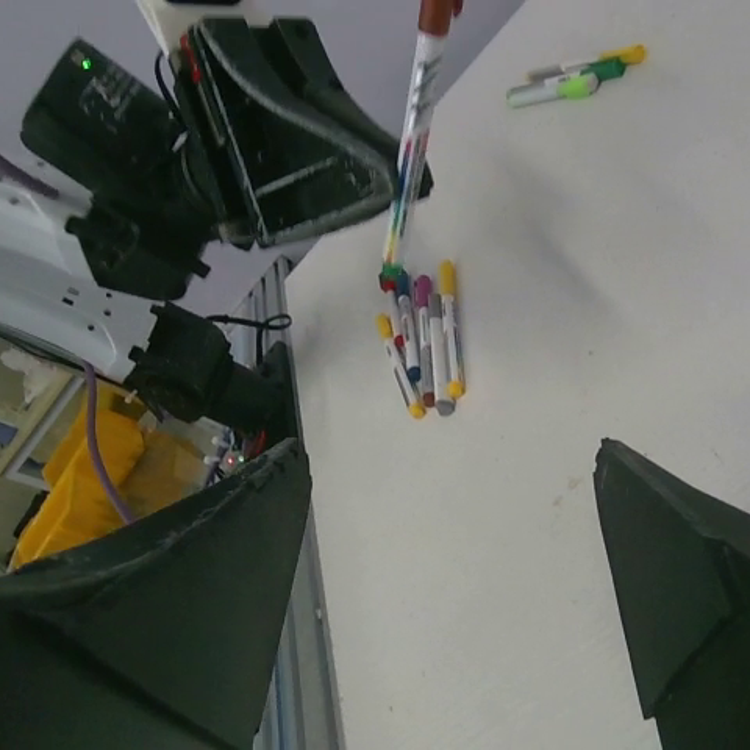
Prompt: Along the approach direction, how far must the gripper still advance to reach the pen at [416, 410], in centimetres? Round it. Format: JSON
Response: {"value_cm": 18}

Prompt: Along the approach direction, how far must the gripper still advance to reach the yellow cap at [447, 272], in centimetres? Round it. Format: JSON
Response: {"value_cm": 31}

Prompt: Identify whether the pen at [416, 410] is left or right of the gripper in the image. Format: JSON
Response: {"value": "left"}

